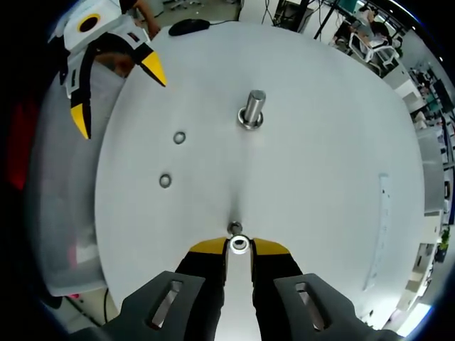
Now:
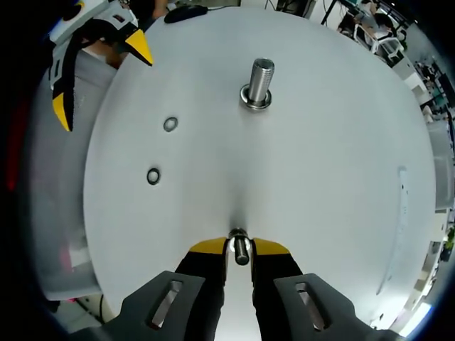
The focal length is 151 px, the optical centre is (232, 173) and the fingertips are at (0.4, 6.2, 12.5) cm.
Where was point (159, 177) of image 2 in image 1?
[170, 182]
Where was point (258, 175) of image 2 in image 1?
[252, 184]
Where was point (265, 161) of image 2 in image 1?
[258, 171]
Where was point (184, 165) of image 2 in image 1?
[191, 173]
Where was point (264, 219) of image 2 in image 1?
[258, 220]
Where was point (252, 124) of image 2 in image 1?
[246, 140]
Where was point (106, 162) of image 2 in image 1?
[118, 166]
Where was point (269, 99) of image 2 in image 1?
[261, 120]
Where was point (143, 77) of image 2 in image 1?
[152, 90]
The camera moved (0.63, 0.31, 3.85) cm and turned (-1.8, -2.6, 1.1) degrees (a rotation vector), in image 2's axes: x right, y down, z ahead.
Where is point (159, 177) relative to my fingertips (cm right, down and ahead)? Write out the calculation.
Match in image 1: (170, 182)
Lens distortion: too large to triangulate
Estimated depth ≈ 15.2 cm
Right of the camera ≈ -8.0 cm
Down from the camera ≈ 0.5 cm
From the fingertips = (right, down, depth) - fingertips = (-8.0, 0.5, 15.2) - (0.4, 6.2, 12.5) = (-8.4, -5.7, 2.7) cm
Between the fingers? no
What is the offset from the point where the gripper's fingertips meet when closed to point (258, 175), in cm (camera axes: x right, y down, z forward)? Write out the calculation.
Match in image 1: (252, 184)
Lens distortion: small
Corrected for the turn = (252, 184) rotated by (1.8, 2.6, -1.1) degrees = (259, 179)
Disparity in y = 179 - 175 = 4 px, too small to triangulate
Estimated depth ≈ 15.4 cm
Right of the camera = (x - centre x) × depth / focal length = (258 - 232) × 15.4 / 151 = 2.7 cm
Down from the camera = (y - centre y) × depth / focal length = (175 - 173) × 15.4 / 151 = 0.2 cm
From the fingertips = (right, down, depth) - fingertips = (2.7, 0.2, 15.4) - (0.4, 6.2, 12.5) = (2.3, -6.0, 2.9) cm
Between the fingers? no
